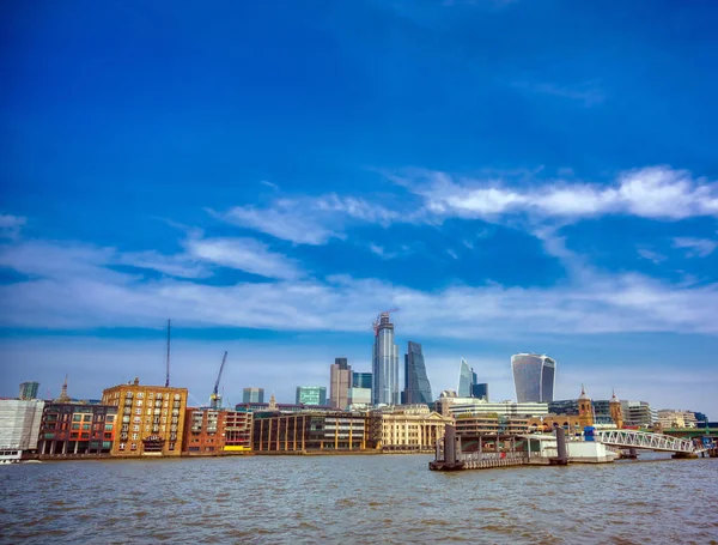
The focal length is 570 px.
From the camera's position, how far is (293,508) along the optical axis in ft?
179

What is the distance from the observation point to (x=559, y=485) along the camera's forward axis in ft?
253

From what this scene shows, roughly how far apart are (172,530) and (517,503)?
109 feet

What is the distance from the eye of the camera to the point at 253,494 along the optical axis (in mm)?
68875

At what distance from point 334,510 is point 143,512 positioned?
56.7ft

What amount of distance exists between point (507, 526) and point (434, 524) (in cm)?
559

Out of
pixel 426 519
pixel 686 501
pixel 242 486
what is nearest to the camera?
pixel 426 519

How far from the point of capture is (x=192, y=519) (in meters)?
47.9

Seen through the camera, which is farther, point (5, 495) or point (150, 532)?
point (5, 495)

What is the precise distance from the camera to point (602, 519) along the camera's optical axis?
4738 cm

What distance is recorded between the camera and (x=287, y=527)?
1726 inches

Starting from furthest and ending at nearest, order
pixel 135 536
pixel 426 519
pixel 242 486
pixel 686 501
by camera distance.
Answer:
pixel 242 486
pixel 686 501
pixel 426 519
pixel 135 536

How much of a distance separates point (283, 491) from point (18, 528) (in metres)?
34.0

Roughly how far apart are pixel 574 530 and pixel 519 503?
1515cm

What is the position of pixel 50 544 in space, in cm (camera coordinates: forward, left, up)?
(3728, 2005, -1767)

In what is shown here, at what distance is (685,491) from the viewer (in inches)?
2744

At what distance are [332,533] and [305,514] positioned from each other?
974 centimetres

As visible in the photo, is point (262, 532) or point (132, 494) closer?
point (262, 532)

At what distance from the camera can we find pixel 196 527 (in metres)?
43.9

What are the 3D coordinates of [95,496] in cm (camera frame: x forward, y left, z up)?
(6469, 2978, -2526)

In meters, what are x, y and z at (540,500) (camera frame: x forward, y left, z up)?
(60.00, -18.98, -23.80)

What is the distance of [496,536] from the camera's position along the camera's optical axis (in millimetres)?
40500

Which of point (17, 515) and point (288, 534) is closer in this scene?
point (288, 534)
